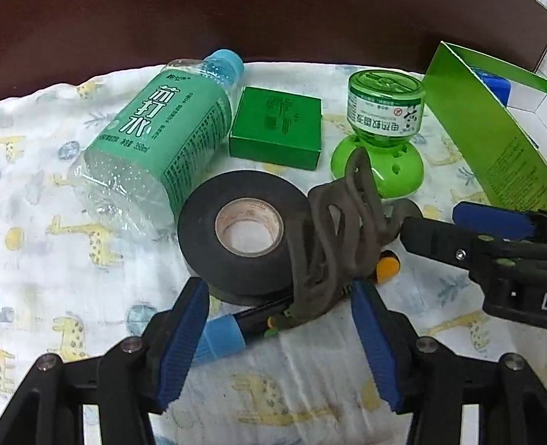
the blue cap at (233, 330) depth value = 13.1 centimetres.
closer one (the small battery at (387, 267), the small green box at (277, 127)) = The small battery.
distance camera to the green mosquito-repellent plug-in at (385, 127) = 14.8 centimetres.
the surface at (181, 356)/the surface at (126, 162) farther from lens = The surface at (126, 162).
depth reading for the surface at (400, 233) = 14.4 centimetres.
